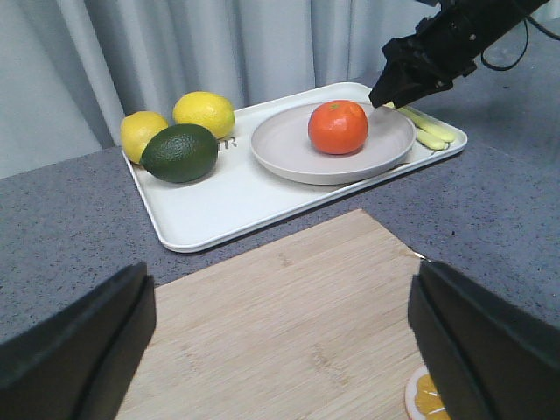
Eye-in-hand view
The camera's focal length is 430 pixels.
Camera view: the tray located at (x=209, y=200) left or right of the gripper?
left
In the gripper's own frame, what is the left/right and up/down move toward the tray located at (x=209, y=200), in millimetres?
73 millimetres left and 103 millimetres down
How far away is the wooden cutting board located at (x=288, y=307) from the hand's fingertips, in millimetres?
around 215 millimetres
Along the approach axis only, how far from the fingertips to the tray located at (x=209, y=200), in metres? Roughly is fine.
around 0.34 metres
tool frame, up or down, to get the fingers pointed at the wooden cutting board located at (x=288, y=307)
down
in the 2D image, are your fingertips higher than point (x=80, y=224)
no
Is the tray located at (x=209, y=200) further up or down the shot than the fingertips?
up
